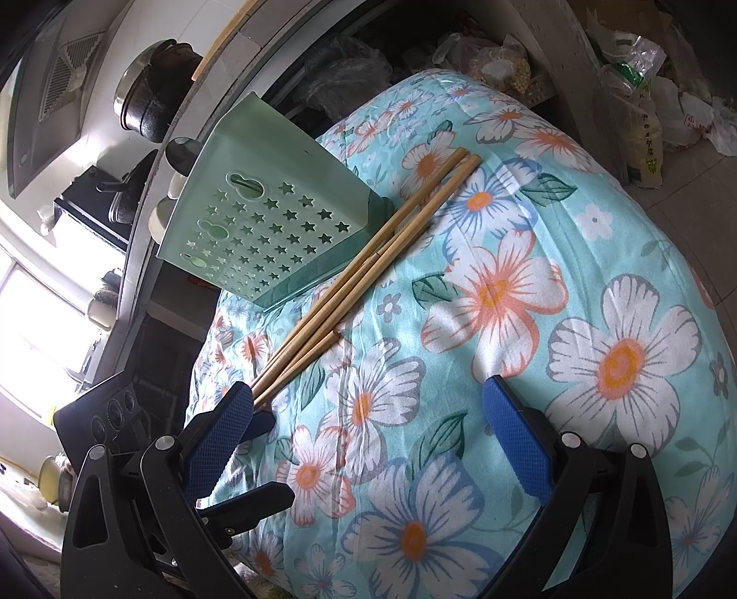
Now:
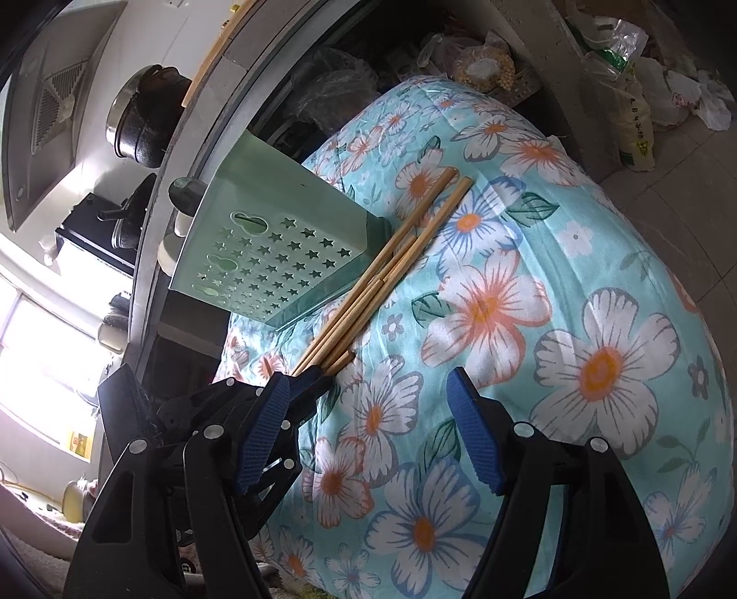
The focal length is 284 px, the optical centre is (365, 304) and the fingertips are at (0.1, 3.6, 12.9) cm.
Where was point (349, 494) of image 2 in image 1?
[327, 489]
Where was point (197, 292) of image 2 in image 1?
[185, 262]
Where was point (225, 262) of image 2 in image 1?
[216, 229]
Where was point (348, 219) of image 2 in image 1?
[350, 192]
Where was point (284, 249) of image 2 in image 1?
[279, 218]
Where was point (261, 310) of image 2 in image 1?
[250, 287]
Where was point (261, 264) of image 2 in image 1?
[254, 234]
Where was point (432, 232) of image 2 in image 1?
[436, 208]
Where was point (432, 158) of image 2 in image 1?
[443, 140]
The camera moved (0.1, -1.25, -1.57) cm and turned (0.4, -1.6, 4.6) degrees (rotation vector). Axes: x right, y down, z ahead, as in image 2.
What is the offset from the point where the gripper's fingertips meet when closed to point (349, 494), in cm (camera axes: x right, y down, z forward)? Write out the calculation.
Match in image 1: (327, 489)
Lens distortion: too large to triangulate
Depth by eye ≈ 14.2 cm
Right of the camera ≈ -1.0 cm
Down from the camera ≈ 11.4 cm
Offset = (right, down, depth) - fingertips = (-1.0, 11.4, 14.2) - (0.1, 3.6, 12.9) = (-1.1, 7.8, 1.3) cm
Is that point where the fingertips would close? no
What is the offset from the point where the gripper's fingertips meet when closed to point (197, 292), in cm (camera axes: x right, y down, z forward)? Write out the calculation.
Match in image 1: (185, 262)
Lens distortion: too large to triangulate
Depth by eye ≈ 25.6 cm
Right of the camera ≈ -17.3 cm
Down from the camera ≈ -1.2 cm
Offset = (right, down, depth) - fingertips = (-17.3, -1.2, 25.6) - (0.1, 3.6, 12.9) = (-17.4, -4.8, 12.7) cm
Is that point where the fingertips would close? no
